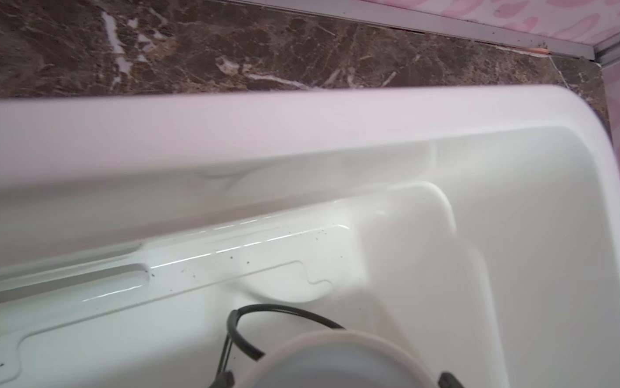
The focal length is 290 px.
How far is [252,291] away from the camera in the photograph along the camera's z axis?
21.6 centimetres

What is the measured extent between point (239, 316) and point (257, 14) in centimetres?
22.1

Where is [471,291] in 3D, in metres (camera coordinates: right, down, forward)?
(0.088, 0.050, 0.150)

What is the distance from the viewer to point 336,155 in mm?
77

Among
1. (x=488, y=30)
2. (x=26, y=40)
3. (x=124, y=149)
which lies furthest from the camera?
(x=488, y=30)

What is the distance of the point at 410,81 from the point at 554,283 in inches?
9.19

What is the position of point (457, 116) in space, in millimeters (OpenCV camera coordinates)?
(42, -20, 82)

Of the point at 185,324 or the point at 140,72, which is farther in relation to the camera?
the point at 140,72

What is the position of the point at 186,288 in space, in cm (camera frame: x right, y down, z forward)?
(-8.2, 6.0, 20.4)

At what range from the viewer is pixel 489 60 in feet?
1.132

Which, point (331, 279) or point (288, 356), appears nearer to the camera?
point (288, 356)

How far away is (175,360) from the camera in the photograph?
7.66 inches

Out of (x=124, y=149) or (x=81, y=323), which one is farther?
(x=81, y=323)

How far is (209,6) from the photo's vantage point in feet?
0.801

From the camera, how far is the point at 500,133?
0.093 meters

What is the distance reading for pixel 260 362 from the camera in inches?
2.85

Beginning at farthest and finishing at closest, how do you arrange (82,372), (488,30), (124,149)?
(488,30) > (82,372) > (124,149)

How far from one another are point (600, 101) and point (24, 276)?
2.188 ft

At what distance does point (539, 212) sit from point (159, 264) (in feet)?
0.707

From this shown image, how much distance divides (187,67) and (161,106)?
0.198 metres

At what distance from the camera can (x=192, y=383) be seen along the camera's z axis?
19.6cm

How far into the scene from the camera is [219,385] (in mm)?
84

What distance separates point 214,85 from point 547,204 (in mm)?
221
